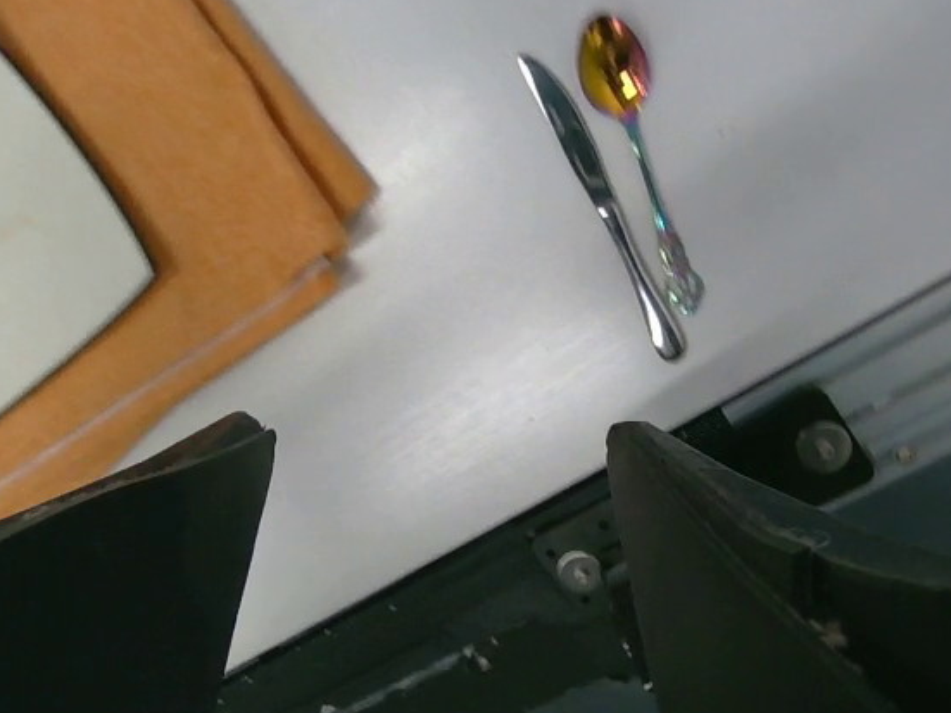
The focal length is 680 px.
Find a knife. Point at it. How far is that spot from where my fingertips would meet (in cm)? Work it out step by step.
Where the fingertips would meet: pixel (436, 432), depth ≈ 14.9 cm
Knife: pixel (549, 94), depth ≈ 36.2 cm
Ahead = object depth - fingertip depth = 36.2 - 14.9 = 21.3 cm
Right of the fingertips ≈ 5.7 cm
Down from the fingertips ≈ -15.4 cm
Straight-line distance = √(ahead² + right² + down²) = √(21.3² + 5.7² + (-15.4)²) = 26.9 cm
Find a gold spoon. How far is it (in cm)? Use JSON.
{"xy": [615, 80], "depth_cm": 34.4}
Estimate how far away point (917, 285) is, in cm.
35.8
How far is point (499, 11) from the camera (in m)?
0.36
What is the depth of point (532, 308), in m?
0.40
